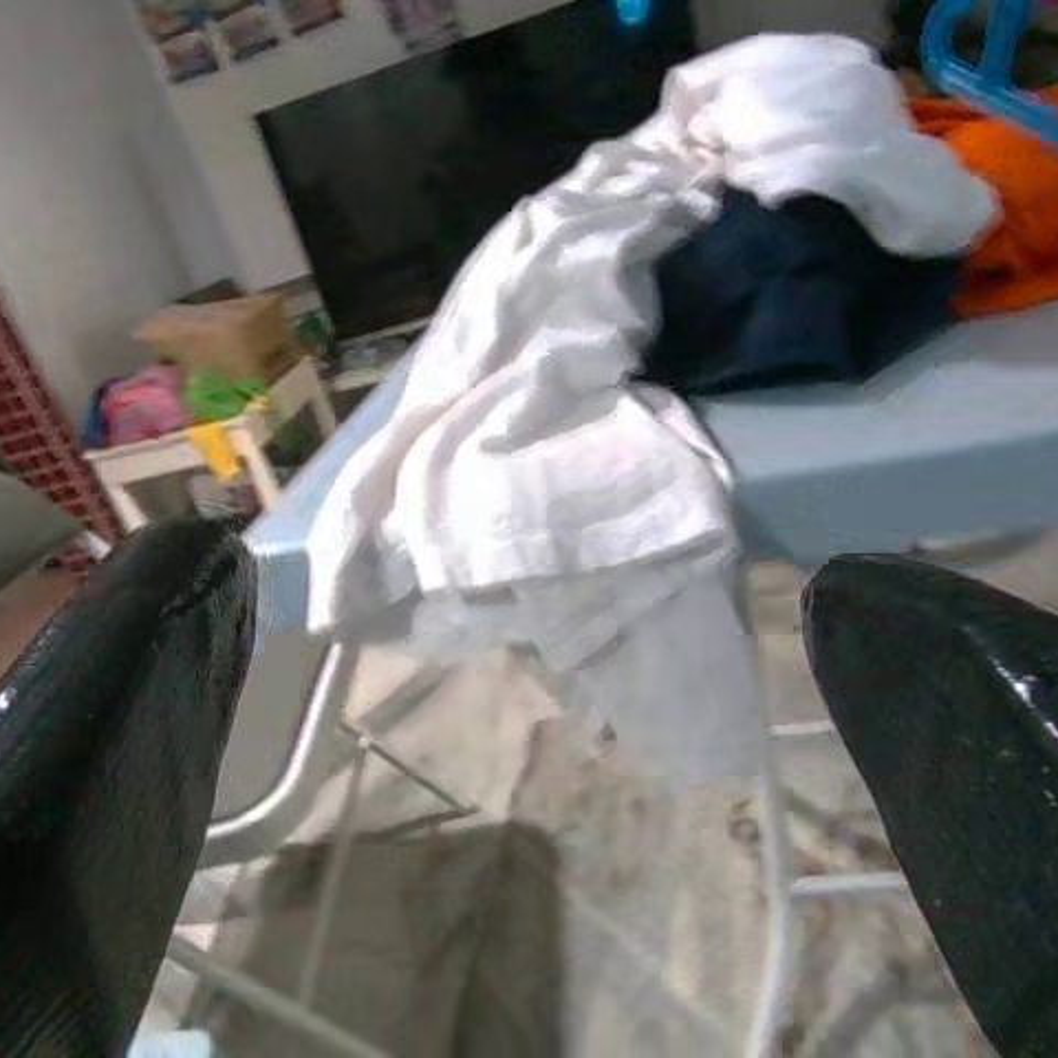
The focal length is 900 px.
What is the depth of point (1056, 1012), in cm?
6.5
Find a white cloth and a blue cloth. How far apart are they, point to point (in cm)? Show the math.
White cloth: pixel (536, 497), depth ≈ 34.8 cm
Blue cloth: pixel (781, 296), depth ≈ 38.1 cm
Offset across the image ≈ 13.7 cm
Depth offset = 38.1 − 34.8 = 3.3 cm
Straight-line distance = √(offset across the image² + depth offset²) = √(13.7² + 3.3²) = 14.1 cm
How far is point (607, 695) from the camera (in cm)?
37.0
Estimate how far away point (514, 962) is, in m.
1.025
